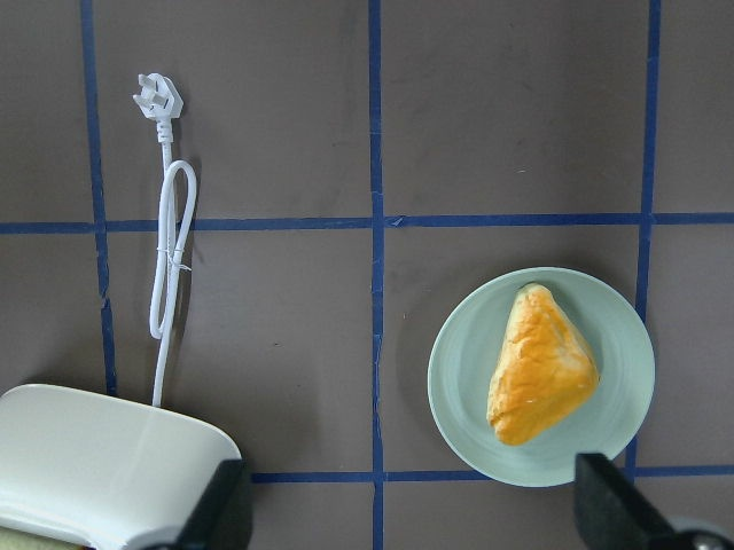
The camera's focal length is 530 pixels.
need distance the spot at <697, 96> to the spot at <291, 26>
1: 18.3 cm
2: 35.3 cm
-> 2
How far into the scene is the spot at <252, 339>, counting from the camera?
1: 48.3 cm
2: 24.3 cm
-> 1
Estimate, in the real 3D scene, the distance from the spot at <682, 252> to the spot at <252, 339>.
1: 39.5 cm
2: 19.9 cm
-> 1
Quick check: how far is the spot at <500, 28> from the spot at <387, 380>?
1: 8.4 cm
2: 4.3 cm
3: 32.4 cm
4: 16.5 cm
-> 3
